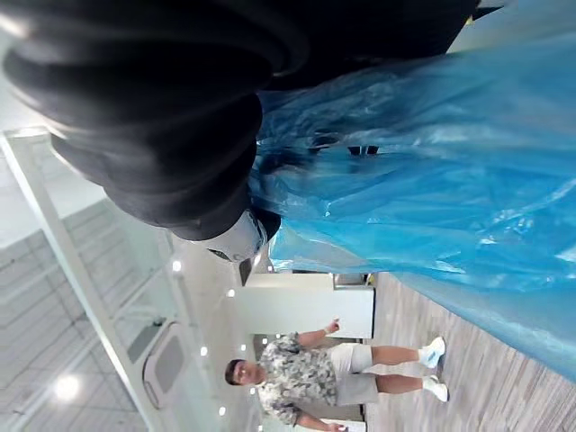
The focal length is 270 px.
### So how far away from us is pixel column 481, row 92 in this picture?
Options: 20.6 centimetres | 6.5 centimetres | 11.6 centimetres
11.6 centimetres

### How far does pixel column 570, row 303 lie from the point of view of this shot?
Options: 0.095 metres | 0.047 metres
0.095 metres

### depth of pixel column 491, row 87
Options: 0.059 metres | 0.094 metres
0.094 metres

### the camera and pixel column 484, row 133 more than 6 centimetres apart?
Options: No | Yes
Yes

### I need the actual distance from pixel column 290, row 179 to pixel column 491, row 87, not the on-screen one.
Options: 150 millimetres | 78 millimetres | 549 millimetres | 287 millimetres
78 millimetres

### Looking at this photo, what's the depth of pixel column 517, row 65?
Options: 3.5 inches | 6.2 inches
3.5 inches

